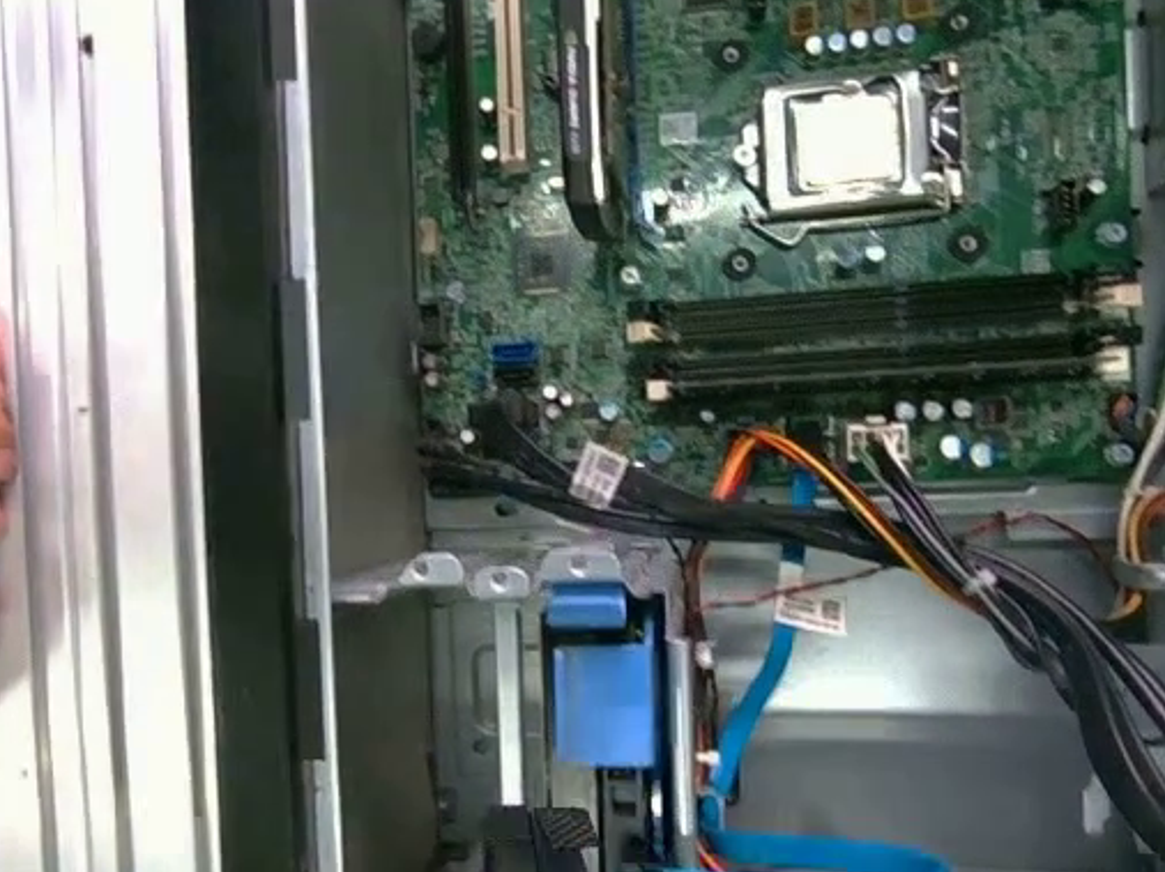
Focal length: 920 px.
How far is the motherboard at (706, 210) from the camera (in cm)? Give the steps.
Actual size ≈ 24.8 cm
Endpoints: (417, 210), (1136, 210)
Apparent size = 1136 - 417 = 719 px
Depth = focal length · actual size / apparent size = 920 · 24.8 / 719 = 31.7 cm
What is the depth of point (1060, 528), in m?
0.309
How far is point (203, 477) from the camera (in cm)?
20.4
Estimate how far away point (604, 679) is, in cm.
20.1
